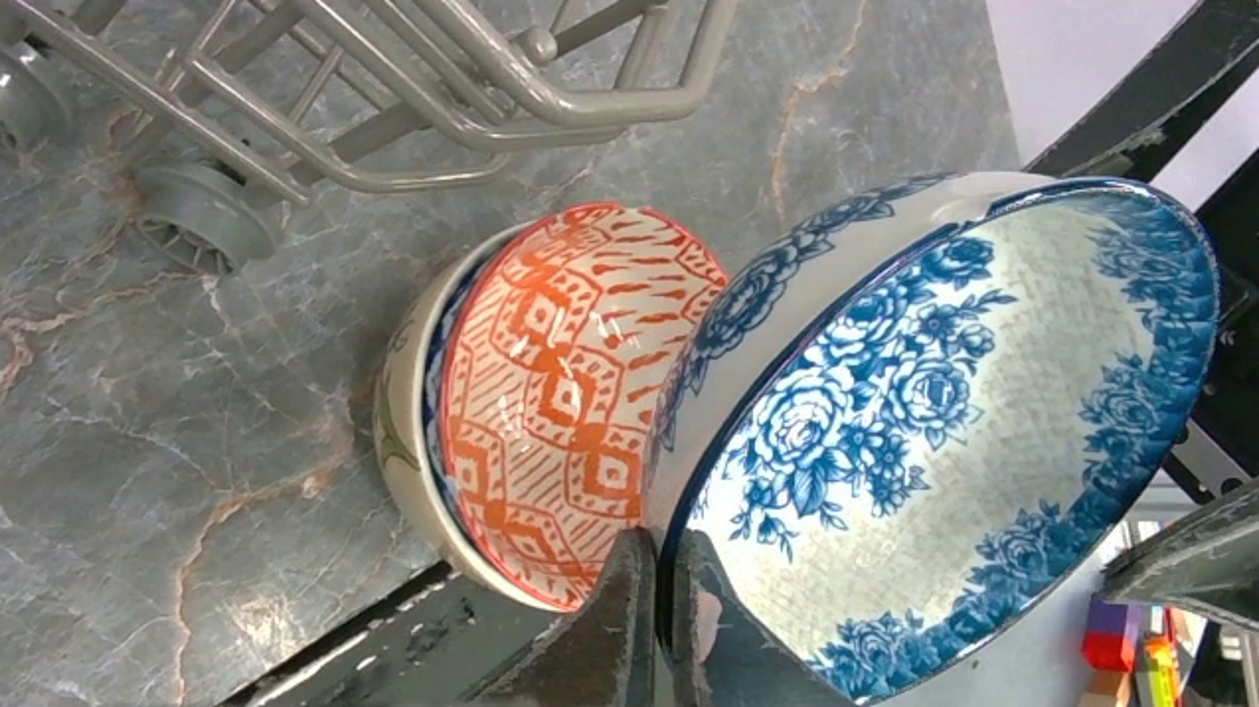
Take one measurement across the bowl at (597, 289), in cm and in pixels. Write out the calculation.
True span ≈ 10.6 cm
Edge pixels: (495, 568), (624, 209)
Span in the image = √((624 − 495)² + (568 − 209)²) = 381 px
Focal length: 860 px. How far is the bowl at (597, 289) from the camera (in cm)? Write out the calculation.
Depth = focal length × true span / span in the image = 860 × 10.6 / 381 = 23.9 cm
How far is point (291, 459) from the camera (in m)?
0.256
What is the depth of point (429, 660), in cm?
28.5
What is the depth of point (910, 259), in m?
0.118
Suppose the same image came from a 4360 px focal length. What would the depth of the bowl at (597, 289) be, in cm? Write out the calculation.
Depth = focal length × true span / span in the image = 4360 × 10.6 / 381 = 121.3 cm
